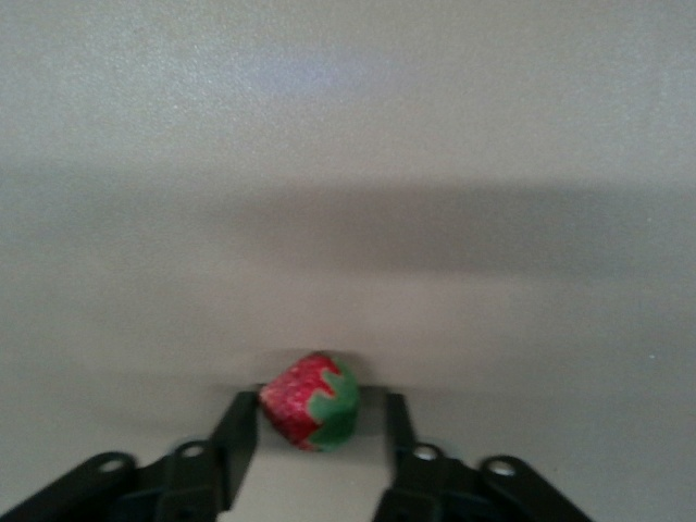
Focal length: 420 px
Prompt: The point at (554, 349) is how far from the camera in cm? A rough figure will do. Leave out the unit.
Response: 15

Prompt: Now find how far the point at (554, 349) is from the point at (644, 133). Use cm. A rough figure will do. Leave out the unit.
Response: 8

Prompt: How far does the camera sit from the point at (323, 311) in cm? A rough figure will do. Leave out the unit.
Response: 15

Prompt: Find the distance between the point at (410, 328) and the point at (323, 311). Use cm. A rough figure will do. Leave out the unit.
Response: 3

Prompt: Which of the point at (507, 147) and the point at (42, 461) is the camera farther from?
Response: point at (42, 461)

